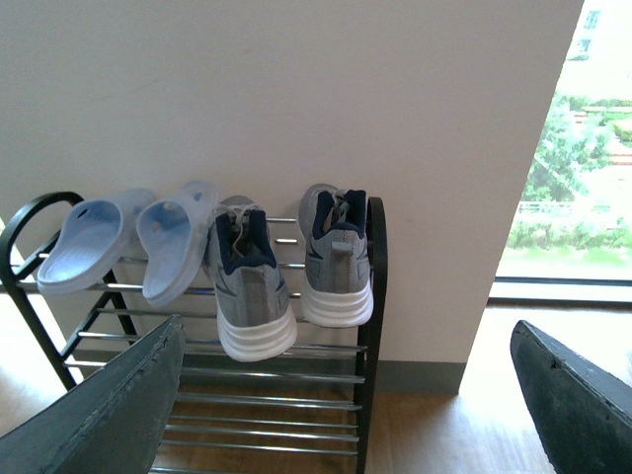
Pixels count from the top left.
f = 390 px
<question>How much more must the gripper move forward for its fingers to be level with the grey sneaker seen at (337, 296)? Say it as you would aloud.</question>
<answer>ten inches</answer>
